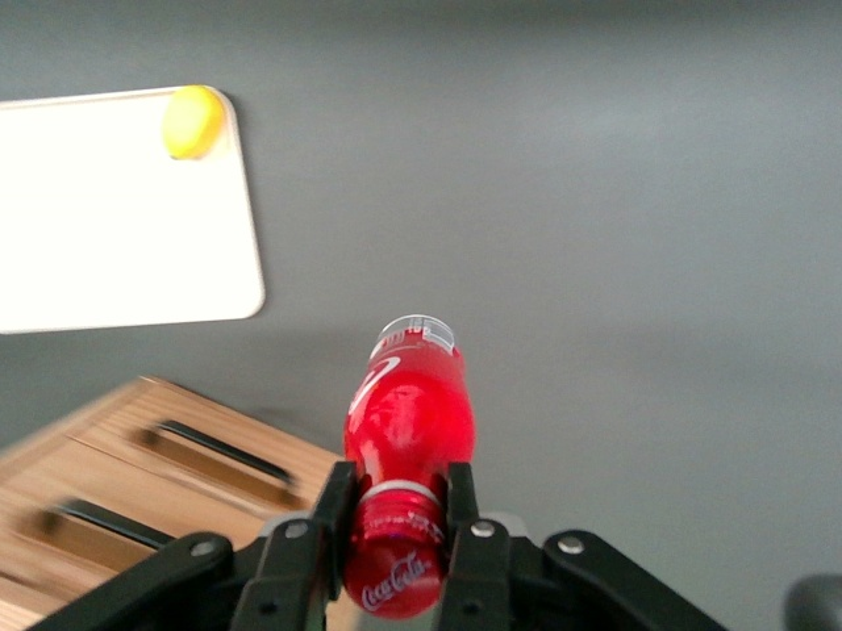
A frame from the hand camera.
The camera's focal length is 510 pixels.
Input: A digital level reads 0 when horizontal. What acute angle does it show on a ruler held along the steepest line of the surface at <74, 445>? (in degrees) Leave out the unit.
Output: 87
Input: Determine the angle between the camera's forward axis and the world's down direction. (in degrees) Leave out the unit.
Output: 15
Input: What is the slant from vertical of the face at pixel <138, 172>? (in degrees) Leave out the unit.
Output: 89
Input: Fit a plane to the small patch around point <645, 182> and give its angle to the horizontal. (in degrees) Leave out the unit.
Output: 0
